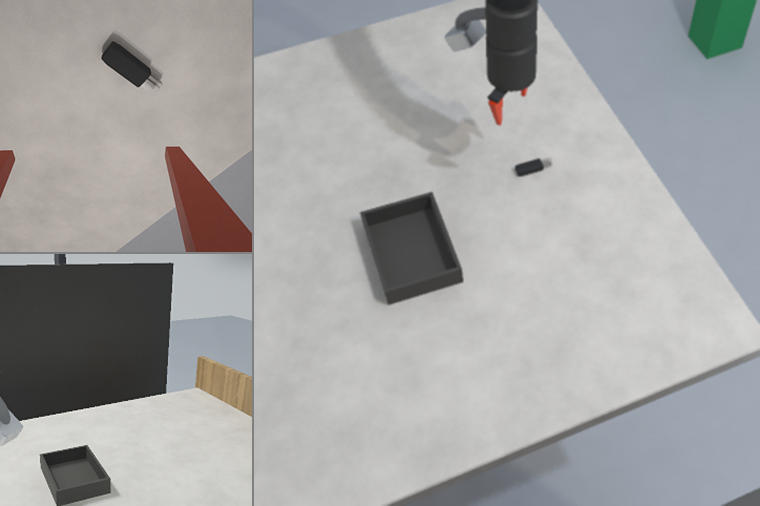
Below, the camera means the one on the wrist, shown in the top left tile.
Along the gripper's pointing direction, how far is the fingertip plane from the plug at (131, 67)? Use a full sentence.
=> The fingertips would come level with the plug at (131, 67) after a forward move of 4.6 inches.
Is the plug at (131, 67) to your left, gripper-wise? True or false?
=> False.
